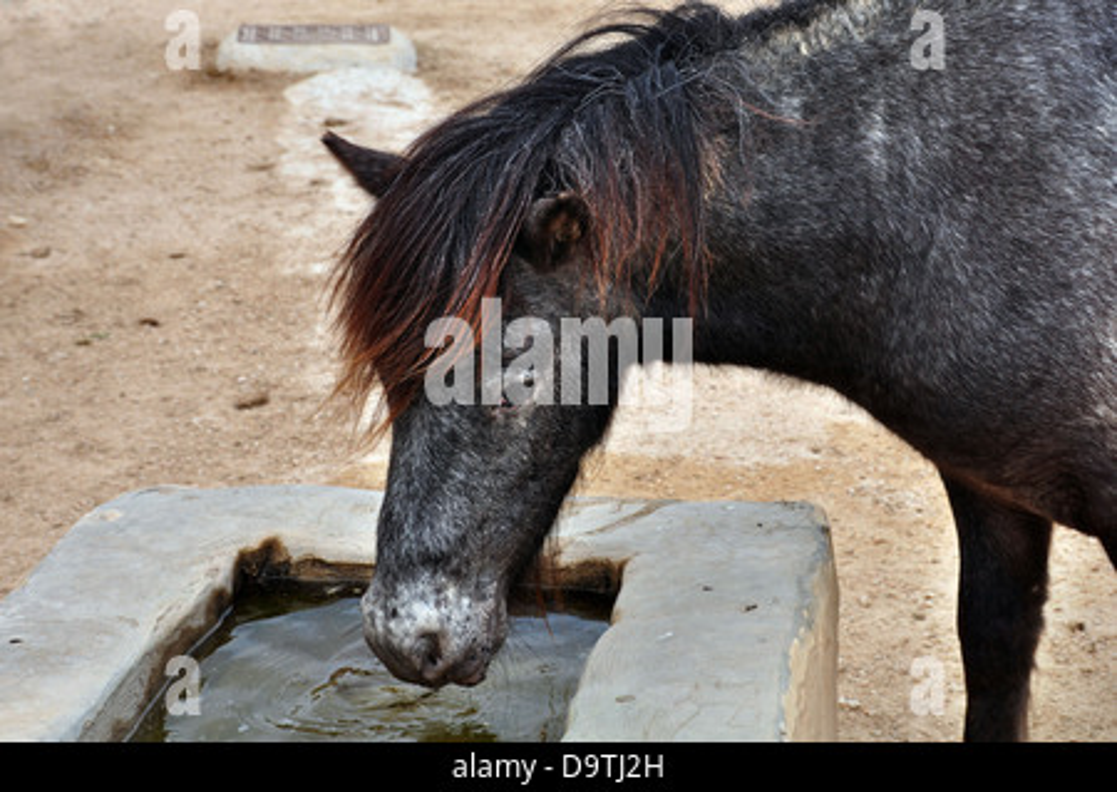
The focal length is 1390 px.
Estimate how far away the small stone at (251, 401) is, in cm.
539.3
